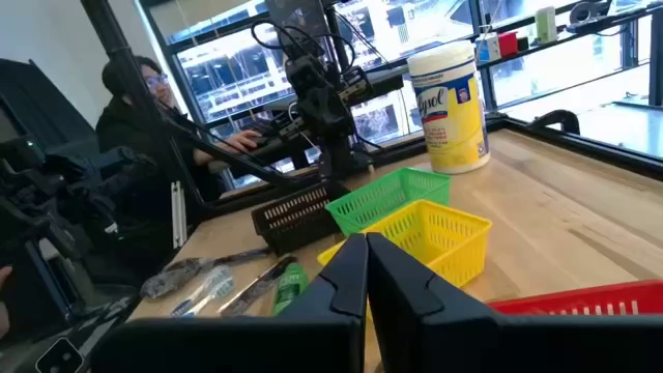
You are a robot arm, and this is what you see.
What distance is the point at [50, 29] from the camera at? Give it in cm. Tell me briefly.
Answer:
Approximately 273.0 centimetres.
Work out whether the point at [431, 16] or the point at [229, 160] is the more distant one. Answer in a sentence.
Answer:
I think the point at [431, 16].
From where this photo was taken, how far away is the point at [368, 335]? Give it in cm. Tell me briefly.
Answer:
About 32.1 centimetres from the camera.
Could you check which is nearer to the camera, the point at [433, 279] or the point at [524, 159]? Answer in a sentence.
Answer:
The nearer one is the point at [433, 279].
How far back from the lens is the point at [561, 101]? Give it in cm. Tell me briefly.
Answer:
Depth: 320.7 centimetres.
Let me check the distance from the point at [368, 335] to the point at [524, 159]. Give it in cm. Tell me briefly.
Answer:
Looks like 42.5 centimetres.
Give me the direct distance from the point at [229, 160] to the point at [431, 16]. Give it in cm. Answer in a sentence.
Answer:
That's roughly 320.2 centimetres.
